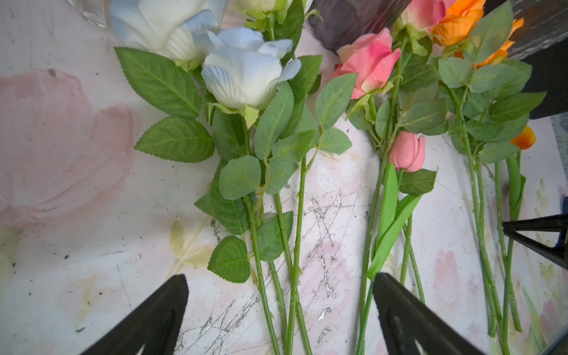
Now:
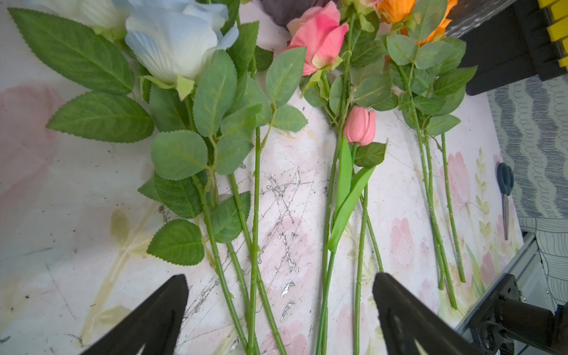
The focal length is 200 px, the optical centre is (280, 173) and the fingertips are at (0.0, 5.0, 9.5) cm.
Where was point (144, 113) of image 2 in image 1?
[207, 135]
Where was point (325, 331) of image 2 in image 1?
out of view
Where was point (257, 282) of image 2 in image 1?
[296, 304]
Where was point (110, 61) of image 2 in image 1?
[184, 89]
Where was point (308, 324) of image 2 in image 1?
out of view
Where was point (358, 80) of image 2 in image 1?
[407, 104]
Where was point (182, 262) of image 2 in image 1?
[234, 279]
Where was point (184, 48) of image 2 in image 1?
[253, 81]
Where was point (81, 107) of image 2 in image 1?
[161, 131]
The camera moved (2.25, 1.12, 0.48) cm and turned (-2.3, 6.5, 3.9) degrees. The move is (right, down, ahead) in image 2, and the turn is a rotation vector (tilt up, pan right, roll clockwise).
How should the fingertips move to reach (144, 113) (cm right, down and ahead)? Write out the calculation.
Same point in image 1: (207, 135)
Lens distortion: small
With the camera's turn undone = (207, 135) rotated by (2.3, -6.5, -3.9) degrees = (176, 131)
Disparity in x = 176 − 144 = 32 px
Pixels from centre = 176 − 280 = -104 px
Depth = (focal length × move right − pixels from centre × move ahead) ÷ disparity = (200 × 2.25 − (-104) × 0.48) ÷ 32 = (450 − (-49.92)) ÷ 32 = 499.92 ÷ 32 = 15.6 cm
Right of the camera ≈ -10.7 cm
Down from the camera ≈ -4.4 cm
Offset = (right, down, depth) − fingertips = (-10.7, -4.4, 15.6) − (0.0, 5.0, 9.5) = (-10.7, -9.4, 6.1) cm
Between the fingers? no
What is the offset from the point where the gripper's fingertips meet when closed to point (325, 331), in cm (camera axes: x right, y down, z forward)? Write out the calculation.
Same point in image 1: out of view, so can't triangulate
Depth by eye ≈ 21.3 cm
Right of the camera ≈ 4.8 cm
Down from the camera ≈ 15.9 cm
Offset = (right, down, depth) − fingertips = (4.8, 15.9, 21.3) − (0.0, 5.0, 9.5) = (4.8, 10.9, 11.8) cm
Between the fingers? no
